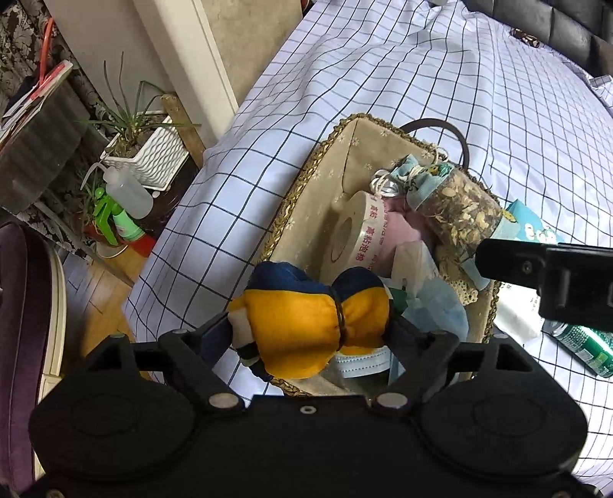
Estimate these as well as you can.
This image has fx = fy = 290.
What's the range from the camera to the spot at pixel (147, 303)?
A. 0.307m B. 0.581m
A
The spot at pixel (348, 84) is how far from the spot at pixel (113, 213)?
A. 2.273m B. 1.489m C. 0.639m D. 0.976m
C
Straight-line distance, the spot at pixel (394, 150) to the spot at pixel (154, 108)?
A. 0.291m B. 0.476m C. 0.779m D. 0.178m
B
how much farther is the spot at pixel (394, 150) compared to the spot at pixel (282, 356)
A. 0.134m B. 0.077m C. 0.405m D. 0.233m
A
delta depth the spot at pixel (113, 213) vs the spot at pixel (154, 108)?
A. 0.081m B. 0.162m C. 0.648m D. 0.323m
B
Depth of the spot at pixel (348, 84) from the viewer?
A. 0.835m B. 1.240m C. 0.379m D. 0.562m
C
Depth to the spot at pixel (214, 45), please.
A. 0.168m B. 0.243m C. 0.350m D. 0.117m
C
